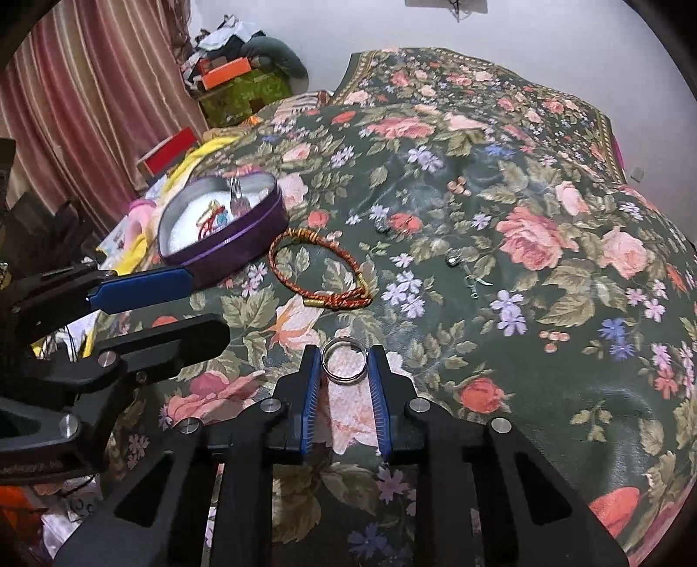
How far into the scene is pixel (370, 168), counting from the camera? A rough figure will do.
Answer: about 20 centimetres
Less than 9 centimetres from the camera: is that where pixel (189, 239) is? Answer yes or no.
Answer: no
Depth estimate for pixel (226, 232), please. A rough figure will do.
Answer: about 15 centimetres
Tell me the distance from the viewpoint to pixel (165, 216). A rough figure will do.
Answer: about 18 centimetres
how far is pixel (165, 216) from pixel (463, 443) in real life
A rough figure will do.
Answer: about 23 centimetres
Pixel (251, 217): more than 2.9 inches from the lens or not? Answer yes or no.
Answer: yes
